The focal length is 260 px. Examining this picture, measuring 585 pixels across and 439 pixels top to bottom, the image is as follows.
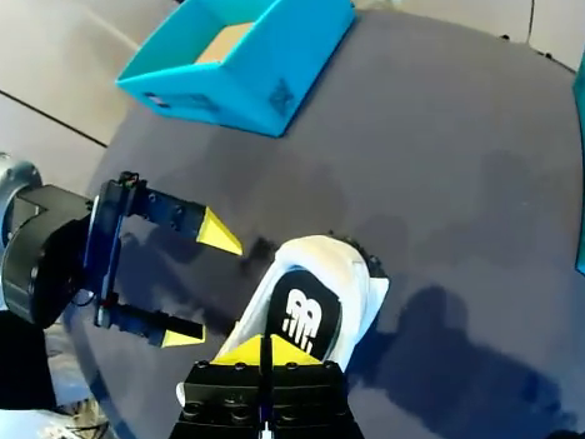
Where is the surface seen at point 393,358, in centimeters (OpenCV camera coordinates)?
(10.0, 13.0, 21.4)

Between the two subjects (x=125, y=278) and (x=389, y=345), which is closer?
(x=389, y=345)

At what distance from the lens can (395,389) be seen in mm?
202

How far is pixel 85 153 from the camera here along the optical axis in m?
1.119

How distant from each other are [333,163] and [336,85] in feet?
0.426

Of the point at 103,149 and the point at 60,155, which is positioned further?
the point at 103,149

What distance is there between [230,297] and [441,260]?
0.241m

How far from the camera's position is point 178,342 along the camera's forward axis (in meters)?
0.189

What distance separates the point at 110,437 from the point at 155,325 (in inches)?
97.57

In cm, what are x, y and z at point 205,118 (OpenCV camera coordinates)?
(-14.2, -17.4, 40.5)

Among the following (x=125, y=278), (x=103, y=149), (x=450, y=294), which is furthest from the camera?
(x=103, y=149)

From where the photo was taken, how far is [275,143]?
0.347 metres

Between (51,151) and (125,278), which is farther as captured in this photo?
(51,151)

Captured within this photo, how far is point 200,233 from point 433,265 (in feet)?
0.689

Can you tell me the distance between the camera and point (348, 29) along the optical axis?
1.205ft

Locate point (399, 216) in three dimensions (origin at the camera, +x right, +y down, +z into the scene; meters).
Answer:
(0.110, -0.004, 0.255)

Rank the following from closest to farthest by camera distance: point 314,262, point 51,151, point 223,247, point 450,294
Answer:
point 314,262, point 223,247, point 450,294, point 51,151

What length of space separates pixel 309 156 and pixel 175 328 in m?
0.242

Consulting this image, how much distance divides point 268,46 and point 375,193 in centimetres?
20.6

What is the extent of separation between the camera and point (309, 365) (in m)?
0.084

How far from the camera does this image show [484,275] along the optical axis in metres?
0.202

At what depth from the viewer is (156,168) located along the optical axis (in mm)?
453

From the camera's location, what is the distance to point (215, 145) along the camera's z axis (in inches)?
15.62
